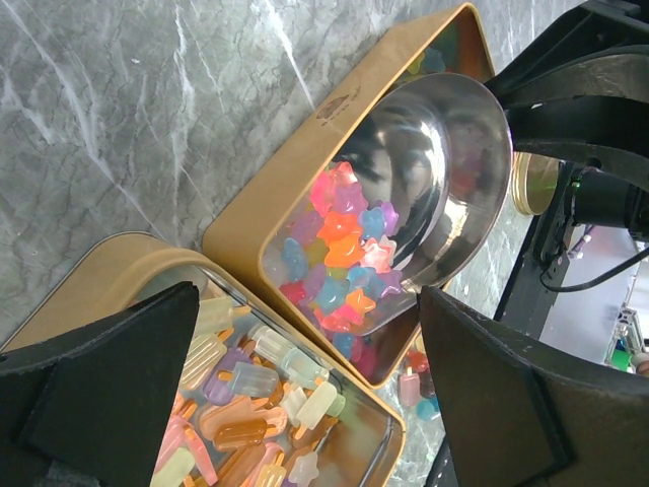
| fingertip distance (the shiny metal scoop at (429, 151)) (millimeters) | 131 |
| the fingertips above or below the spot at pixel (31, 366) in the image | above |
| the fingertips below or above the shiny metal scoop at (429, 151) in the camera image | below |
